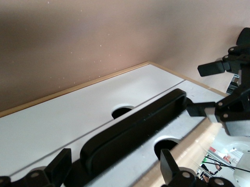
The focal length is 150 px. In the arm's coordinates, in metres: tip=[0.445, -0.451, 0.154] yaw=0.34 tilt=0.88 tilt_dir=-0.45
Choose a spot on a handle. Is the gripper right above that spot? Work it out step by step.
Handle: pixel (137, 130)
Spot straight below the gripper: (115, 150)
Offset right in the picture ≈ 0.035 m
Offset up in the picture ≈ 0.003 m
Picture right, in the arm's axes = (cos(yaw), sin(yaw)) = (cos(0.34), sin(0.34)) = (0.943, 0.333)
Picture up, in the arm's axes = (-sin(yaw), cos(yaw)) = (-0.333, 0.943)
Move = offset right × picture right + offset up × picture up = 0.035 × (0.943, 0.333) + 0.003 × (-0.333, 0.943) = (0.032, 0.014) m
New position = tip + move = (0.445, -0.451) + (0.032, 0.014) = (0.477, -0.437) m
Distance to move = √(0.032² + 0.014²) = 0.035 m
Lined up (within 0.02 m)? 0.035 ≥ 0.02, so no
